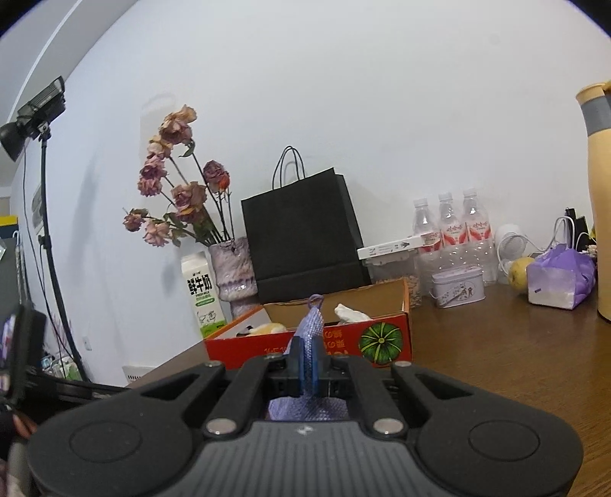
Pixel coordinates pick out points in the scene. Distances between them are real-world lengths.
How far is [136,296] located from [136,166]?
0.521 m

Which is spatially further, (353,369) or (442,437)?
(353,369)

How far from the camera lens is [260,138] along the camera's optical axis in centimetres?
72.4

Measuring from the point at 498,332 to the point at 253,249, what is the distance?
1.777 ft

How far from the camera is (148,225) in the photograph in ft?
2.027

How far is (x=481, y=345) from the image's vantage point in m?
0.325

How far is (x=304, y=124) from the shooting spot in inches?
26.64

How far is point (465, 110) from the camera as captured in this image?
529 millimetres

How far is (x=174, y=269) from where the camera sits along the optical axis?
911mm

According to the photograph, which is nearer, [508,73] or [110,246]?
[508,73]

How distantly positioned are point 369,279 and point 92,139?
1451mm

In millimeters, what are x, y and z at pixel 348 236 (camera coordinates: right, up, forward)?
(85, 81, 572)

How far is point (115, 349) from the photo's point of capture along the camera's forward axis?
116.5cm

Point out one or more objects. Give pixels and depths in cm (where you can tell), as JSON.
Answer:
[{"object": "purple drawstring pouch", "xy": [309, 333]}, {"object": "box", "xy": [343, 338], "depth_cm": 36.5}]

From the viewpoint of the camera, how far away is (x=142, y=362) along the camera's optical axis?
42.88 inches

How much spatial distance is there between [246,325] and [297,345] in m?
0.480

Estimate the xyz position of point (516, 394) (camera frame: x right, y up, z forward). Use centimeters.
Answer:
(20.5, -11.6, 20.3)

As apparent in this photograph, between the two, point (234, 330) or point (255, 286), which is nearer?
point (234, 330)
